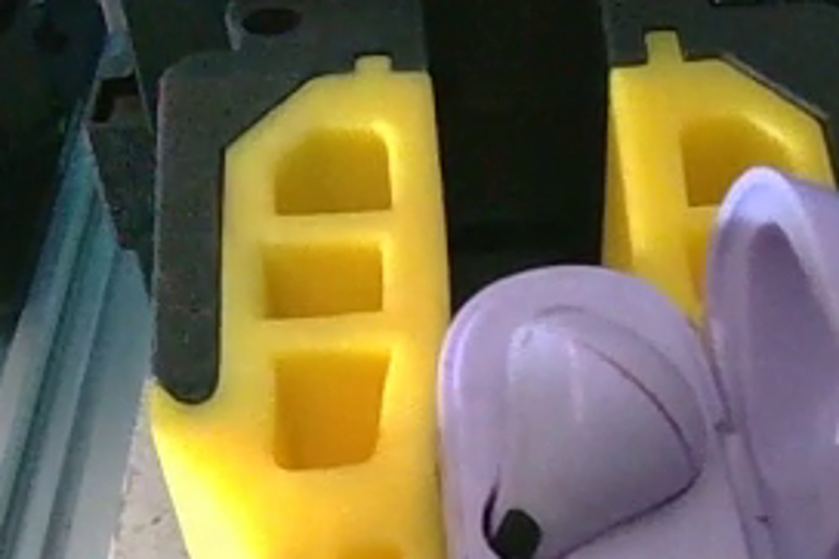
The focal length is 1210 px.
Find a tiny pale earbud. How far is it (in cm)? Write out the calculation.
Position in the image: (609, 424)
Edges: (588, 540), (616, 326)
Span in the image = √((616 - 588)² + (540 - 326)²) = 216 px
Actual span ≈ 1.5 cm
Distance = focal length · actual span / span in the image = 1210 · 1.5 / 216 = 8.4 cm
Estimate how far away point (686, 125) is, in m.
0.113
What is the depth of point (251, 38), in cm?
12.2
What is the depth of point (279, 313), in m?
0.108
